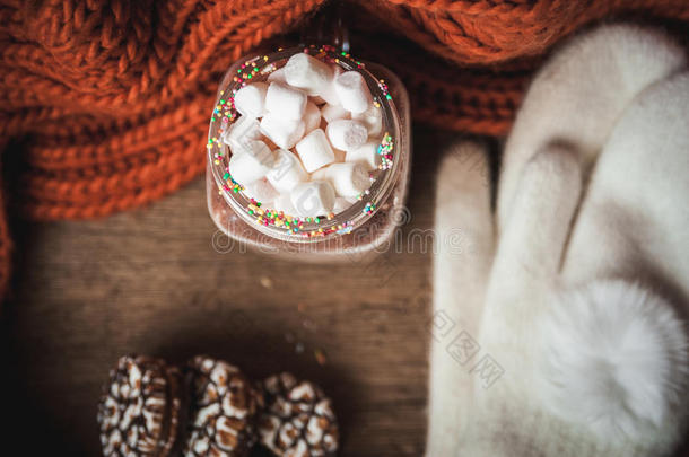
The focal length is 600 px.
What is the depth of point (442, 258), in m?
0.305
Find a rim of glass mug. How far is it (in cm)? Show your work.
Position in the image: (279, 219)
Edges: (229, 68), (365, 221)
Apparent size = sqrt((365 - 229)^2 + (221 - 68)^2) = 205 px
Real size ≈ 7.6 cm
Distance = focal length * real size / apparent size = 600 * 7.6 / 205 = 22.2 cm
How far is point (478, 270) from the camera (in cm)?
30.4
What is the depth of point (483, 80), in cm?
30.6
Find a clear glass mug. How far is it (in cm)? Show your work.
Position in the image: (316, 228)
Edges: (208, 205), (409, 142)
Apparent size = sqrt((409 - 208)^2 + (205 - 142)^2) = 211 px
Real size ≈ 8.1 cm
Distance = focal length * real size / apparent size = 600 * 8.1 / 211 = 23.0 cm
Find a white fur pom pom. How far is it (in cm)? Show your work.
Position in the image: (613, 360)
Edges: (585, 287), (643, 438)
Apparent size = sqrt((643 - 585)^2 + (438 - 287)^2) = 162 px
Real size ≈ 7.0 cm
Distance = focal length * real size / apparent size = 600 * 7.0 / 162 = 25.9 cm
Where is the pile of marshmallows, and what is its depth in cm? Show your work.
Position in the image: (305, 138)
Edges: (267, 207), (342, 70)
Apparent size = sqrt((342 - 267)^2 + (207 - 70)^2) = 156 px
Real size ≈ 5.6 cm
Distance = focal length * real size / apparent size = 600 * 5.6 / 156 = 21.5 cm
